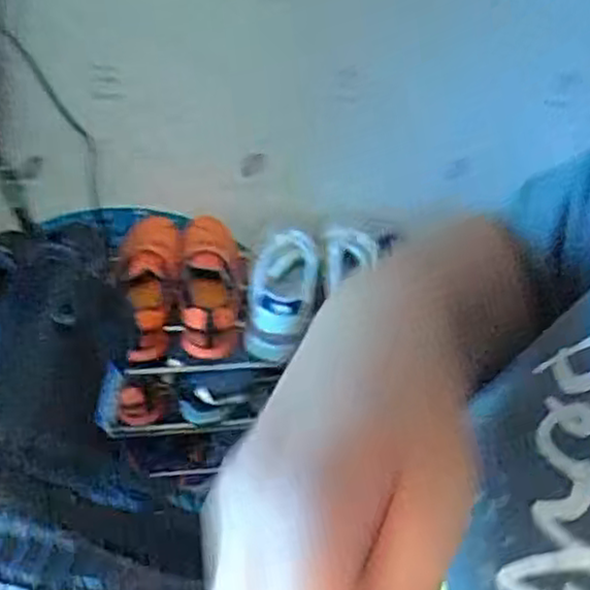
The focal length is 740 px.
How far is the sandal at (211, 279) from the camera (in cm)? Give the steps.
Opposite edges: (213, 216), (211, 360)
Physical span parallel to the image plane ≈ 21.0 cm
Apparent span = sqrt((213 - 211)^2 + (360 - 216)^2) = 144 px
Distance from the camera = focal length * physical span / apparent span = 740 * 21.0 / 144 = 107.9 cm
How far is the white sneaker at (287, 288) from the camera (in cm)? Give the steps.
Opposite edges: (289, 227), (278, 364)
Physical span parallel to the image plane ≈ 19.2 cm
Apparent span = sqrt((289 - 278)^2 + (364 - 227)^2) = 137 px
Distance from the camera = focal length * physical span / apparent span = 740 * 19.2 / 137 = 103.7 cm
